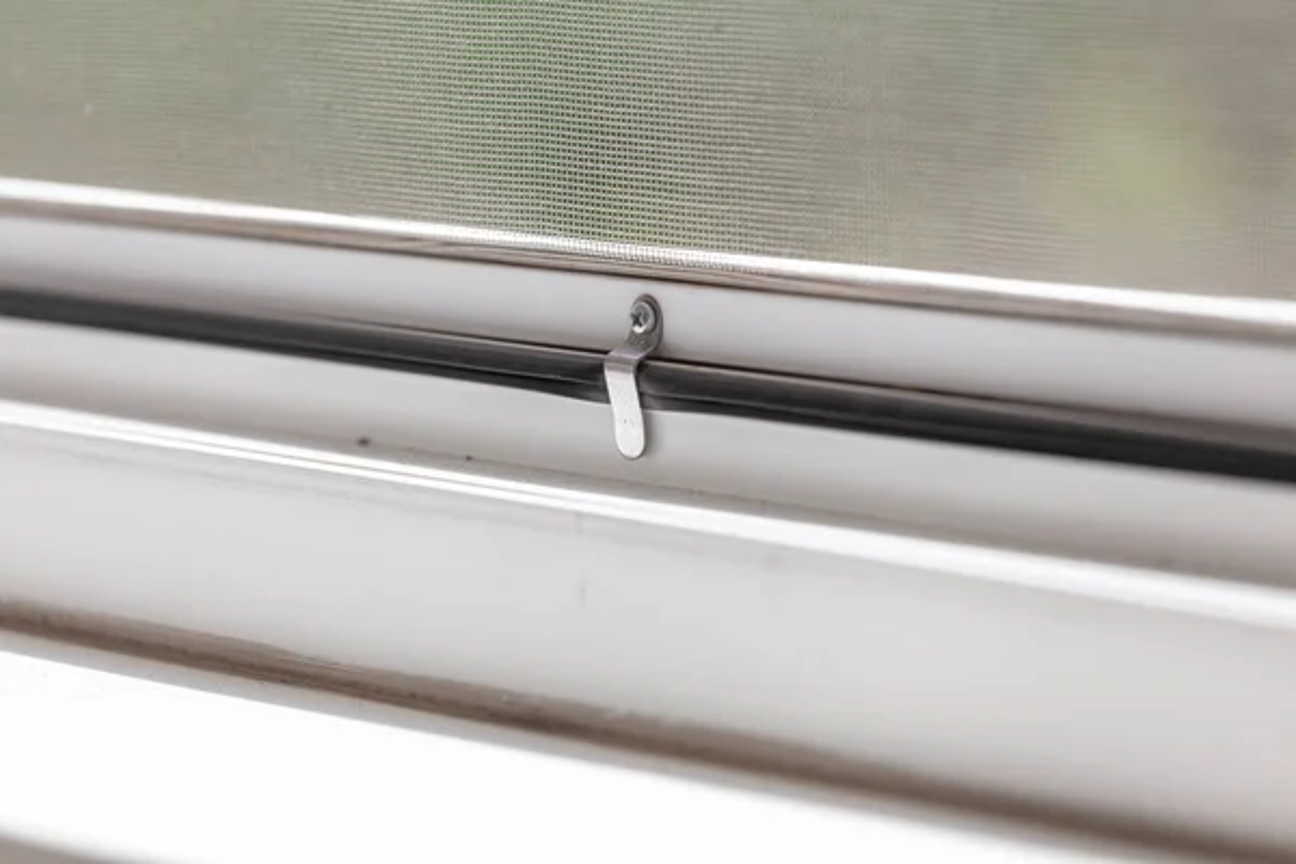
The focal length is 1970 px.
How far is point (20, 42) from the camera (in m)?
0.48
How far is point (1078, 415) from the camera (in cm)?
42.4
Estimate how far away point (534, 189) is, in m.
0.45
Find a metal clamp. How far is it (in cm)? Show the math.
Position in the image: (627, 376)
Edge pixels: (623, 454), (644, 294)
Size in pixels = √((644 - 623)² + (454 - 294)²) = 161 px
Physical size ≈ 3.7 cm
Distance from the camera = focal length × physical size / size in pixels = 1970 × 3.7 / 161 = 45.3 cm
